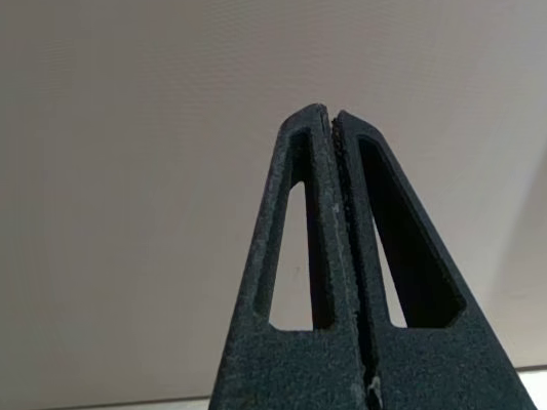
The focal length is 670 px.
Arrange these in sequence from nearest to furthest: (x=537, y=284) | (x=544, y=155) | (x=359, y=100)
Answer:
(x=359, y=100) < (x=544, y=155) < (x=537, y=284)

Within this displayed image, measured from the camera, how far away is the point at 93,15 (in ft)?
1.642

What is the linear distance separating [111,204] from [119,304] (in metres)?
0.155

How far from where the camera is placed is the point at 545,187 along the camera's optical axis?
683 millimetres

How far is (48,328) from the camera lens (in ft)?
2.502

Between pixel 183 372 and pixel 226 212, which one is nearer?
pixel 226 212

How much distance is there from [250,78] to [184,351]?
0.396 metres

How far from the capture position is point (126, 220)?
65.5 cm

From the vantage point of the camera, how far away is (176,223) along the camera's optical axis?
0.666 metres

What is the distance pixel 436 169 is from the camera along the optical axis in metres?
0.651

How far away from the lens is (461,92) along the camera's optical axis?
588mm

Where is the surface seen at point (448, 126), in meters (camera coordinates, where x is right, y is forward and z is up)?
(0.162, 0.613, 0.072)

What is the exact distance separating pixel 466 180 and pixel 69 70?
0.391m

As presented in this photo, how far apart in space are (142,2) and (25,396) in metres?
0.576

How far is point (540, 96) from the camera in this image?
599 mm

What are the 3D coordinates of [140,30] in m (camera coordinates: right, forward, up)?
(-0.105, 0.513, 0.137)

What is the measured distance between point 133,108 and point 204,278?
234 mm

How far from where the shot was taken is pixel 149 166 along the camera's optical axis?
2.001ft

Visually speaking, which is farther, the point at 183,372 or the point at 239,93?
the point at 183,372

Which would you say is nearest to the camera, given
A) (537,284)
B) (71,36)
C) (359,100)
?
(71,36)

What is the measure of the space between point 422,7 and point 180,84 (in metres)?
0.208

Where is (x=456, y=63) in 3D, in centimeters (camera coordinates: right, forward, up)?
(15.6, 56.4, 12.2)
